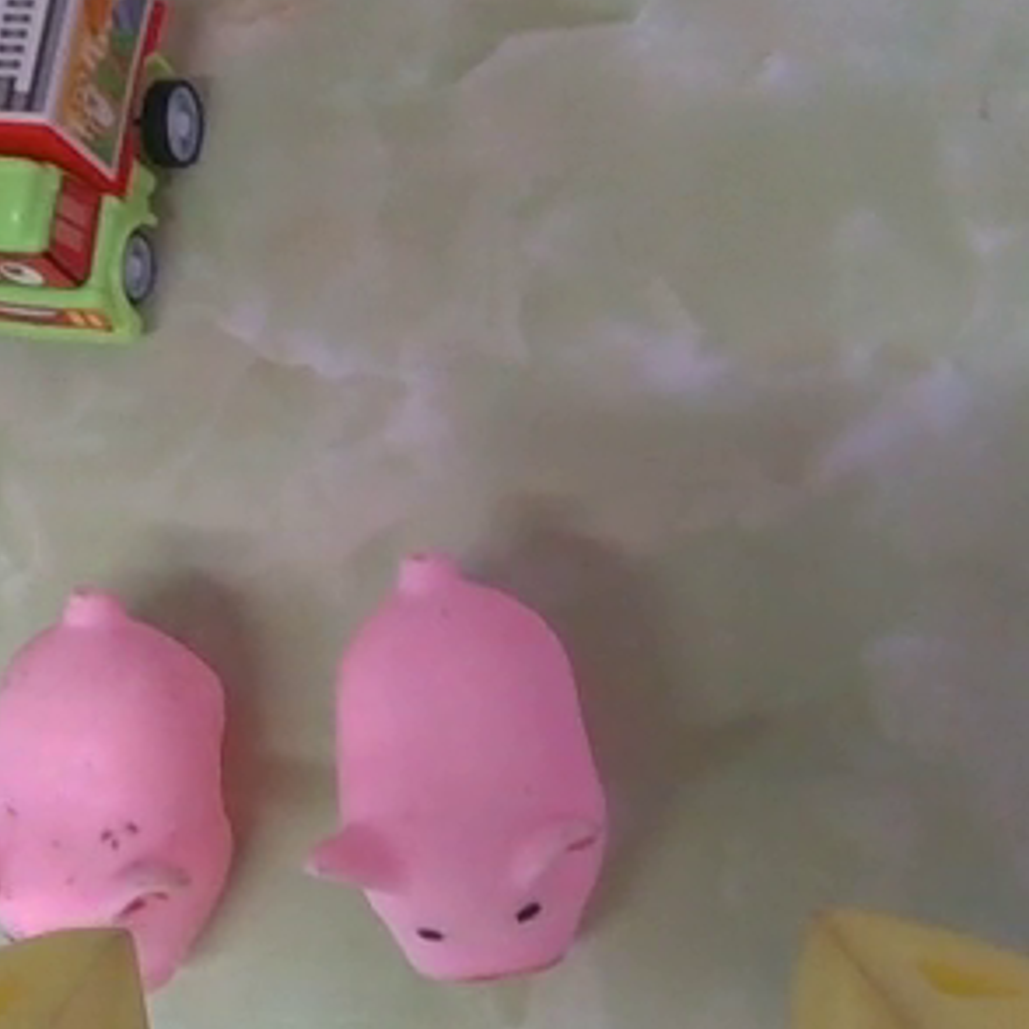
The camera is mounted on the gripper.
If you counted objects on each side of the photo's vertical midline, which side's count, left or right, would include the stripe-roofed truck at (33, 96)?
Left
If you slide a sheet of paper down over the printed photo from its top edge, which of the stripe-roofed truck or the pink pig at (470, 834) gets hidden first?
The stripe-roofed truck
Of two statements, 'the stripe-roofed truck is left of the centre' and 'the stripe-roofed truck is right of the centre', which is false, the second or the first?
The second
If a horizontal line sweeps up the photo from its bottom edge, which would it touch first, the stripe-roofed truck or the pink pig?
The pink pig
